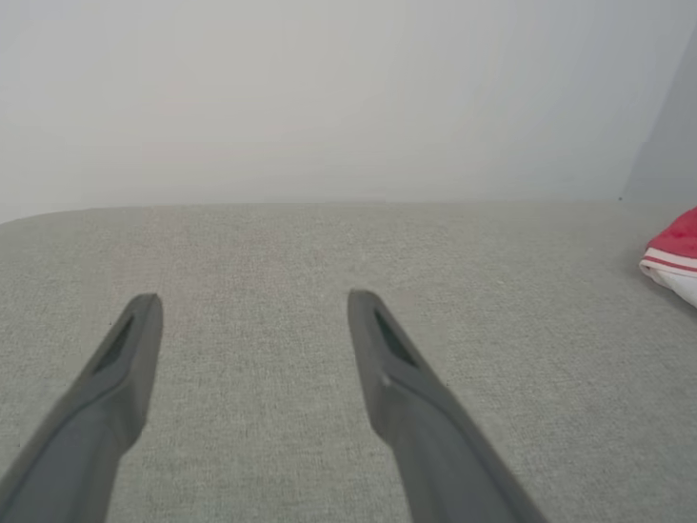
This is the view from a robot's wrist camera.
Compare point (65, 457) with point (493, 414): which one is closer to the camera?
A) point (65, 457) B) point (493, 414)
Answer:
A
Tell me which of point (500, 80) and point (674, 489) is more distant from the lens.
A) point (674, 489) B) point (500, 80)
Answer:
B
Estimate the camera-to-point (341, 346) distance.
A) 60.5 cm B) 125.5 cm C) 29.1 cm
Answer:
C
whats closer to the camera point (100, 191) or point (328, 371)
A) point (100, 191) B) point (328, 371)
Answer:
B
